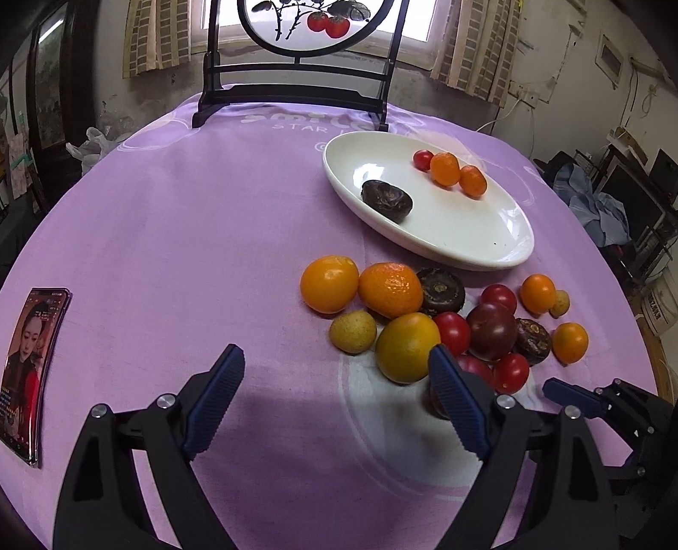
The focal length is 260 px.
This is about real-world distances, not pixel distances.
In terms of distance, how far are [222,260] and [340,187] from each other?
109mm

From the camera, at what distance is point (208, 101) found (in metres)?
0.38

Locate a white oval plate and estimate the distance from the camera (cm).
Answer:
(467,236), 24.8 cm

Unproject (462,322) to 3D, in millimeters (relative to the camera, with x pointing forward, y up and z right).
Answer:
(153, -30, 79)

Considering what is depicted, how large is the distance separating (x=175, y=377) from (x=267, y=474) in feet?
0.25

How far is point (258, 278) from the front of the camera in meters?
0.18

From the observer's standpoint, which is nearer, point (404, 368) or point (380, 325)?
point (404, 368)

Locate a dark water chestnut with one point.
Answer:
(386, 201)

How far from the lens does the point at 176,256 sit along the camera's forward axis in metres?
0.18

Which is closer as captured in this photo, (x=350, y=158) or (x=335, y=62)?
(x=350, y=158)

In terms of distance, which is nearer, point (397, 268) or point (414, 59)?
point (397, 268)

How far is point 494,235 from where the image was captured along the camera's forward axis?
26.2 centimetres

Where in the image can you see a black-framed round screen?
[296, 54]

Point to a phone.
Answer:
(28, 374)

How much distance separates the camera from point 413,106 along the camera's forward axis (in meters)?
0.94

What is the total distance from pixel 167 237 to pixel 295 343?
14.6 centimetres

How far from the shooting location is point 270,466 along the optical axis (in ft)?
0.35

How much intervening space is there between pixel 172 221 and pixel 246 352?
5.80 inches

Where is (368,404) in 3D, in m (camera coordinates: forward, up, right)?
(0.137, -0.074, 0.017)

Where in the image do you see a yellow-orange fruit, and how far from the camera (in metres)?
(407, 347), 0.132 metres

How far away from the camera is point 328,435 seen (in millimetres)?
122

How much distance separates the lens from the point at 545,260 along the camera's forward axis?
26.0 centimetres

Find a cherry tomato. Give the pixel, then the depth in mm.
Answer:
(422, 160), 318 mm
